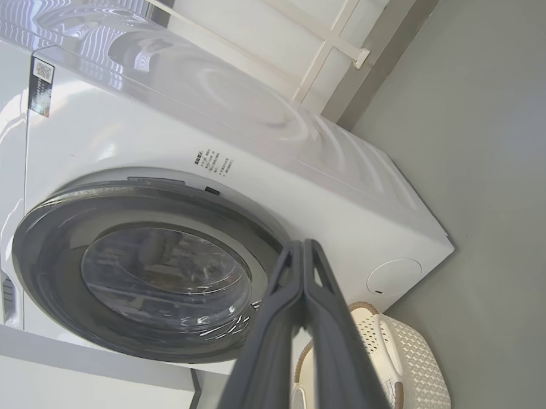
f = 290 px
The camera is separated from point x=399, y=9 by 94.1 centimeters.
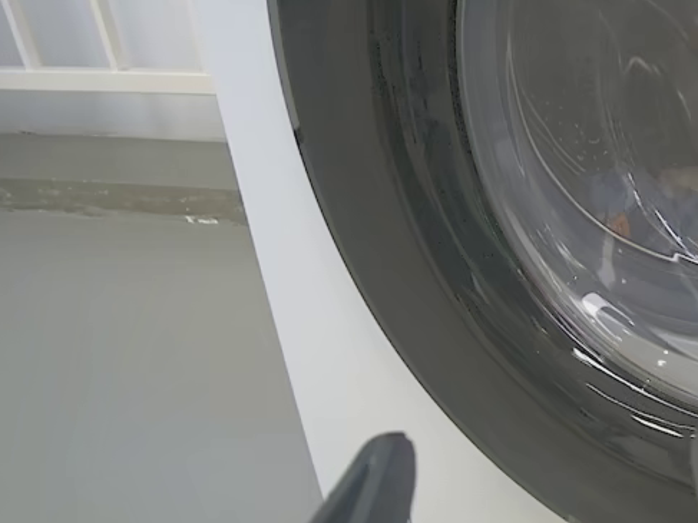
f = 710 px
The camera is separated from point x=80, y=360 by 101.3 centimeters.
